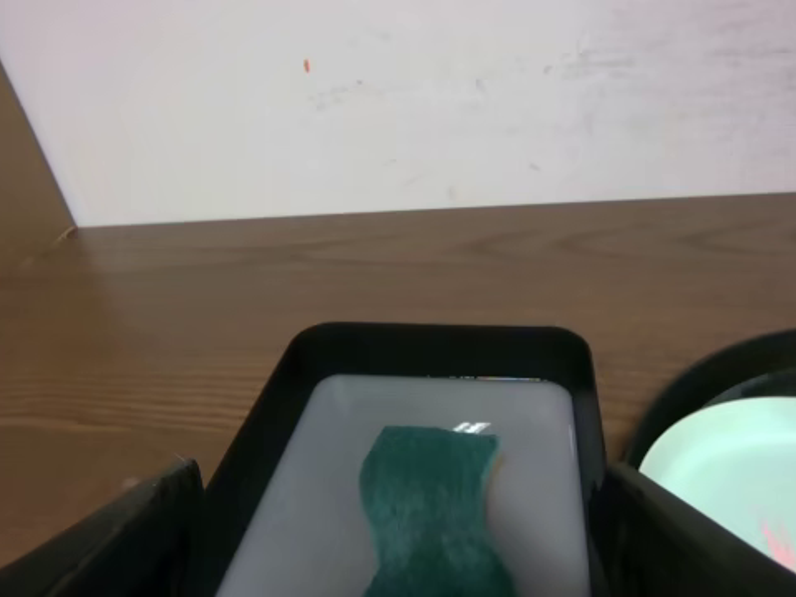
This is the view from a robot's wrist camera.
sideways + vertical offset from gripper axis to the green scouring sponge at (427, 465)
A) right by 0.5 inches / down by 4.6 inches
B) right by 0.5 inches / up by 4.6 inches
A) right by 0.5 inches / down by 4.6 inches
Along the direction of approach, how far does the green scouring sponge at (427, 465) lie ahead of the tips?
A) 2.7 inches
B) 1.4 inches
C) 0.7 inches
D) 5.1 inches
D) 5.1 inches
